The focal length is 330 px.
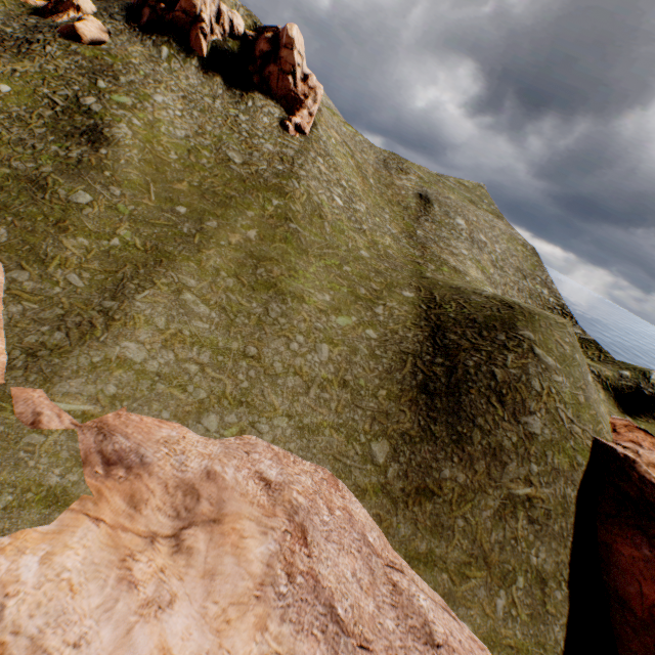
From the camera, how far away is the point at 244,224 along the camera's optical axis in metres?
28.2

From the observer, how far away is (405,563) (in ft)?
55.9

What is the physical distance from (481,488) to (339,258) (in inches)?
850

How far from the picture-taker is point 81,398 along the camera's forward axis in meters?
15.4

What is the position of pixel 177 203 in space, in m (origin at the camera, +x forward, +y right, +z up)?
(26.92, -12.33, 10.22)

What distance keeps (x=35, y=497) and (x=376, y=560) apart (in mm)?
14838

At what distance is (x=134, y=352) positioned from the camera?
17.7 metres

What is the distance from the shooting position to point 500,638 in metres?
16.7

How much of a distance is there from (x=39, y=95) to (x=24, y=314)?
77.0 ft

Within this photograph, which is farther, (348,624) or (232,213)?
(232,213)

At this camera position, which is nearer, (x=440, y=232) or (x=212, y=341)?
(x=212, y=341)

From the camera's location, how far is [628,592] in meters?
19.2

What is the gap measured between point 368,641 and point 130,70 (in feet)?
159

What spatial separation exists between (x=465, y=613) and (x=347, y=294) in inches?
846

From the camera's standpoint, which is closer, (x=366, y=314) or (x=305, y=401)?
(x=305, y=401)

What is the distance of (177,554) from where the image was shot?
13188 mm

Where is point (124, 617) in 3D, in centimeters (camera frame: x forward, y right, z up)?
(1117, -693, -990)

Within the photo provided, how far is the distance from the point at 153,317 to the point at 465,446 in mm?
20778

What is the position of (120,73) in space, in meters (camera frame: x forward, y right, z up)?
(32.22, -20.39, 25.02)

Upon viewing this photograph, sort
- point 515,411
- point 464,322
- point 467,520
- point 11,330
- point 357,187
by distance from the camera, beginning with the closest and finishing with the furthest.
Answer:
point 11,330
point 467,520
point 515,411
point 464,322
point 357,187

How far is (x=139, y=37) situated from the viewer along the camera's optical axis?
3631cm

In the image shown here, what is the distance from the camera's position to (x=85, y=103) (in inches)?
1137

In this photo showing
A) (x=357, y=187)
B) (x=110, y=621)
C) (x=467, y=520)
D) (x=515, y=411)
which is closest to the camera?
(x=110, y=621)
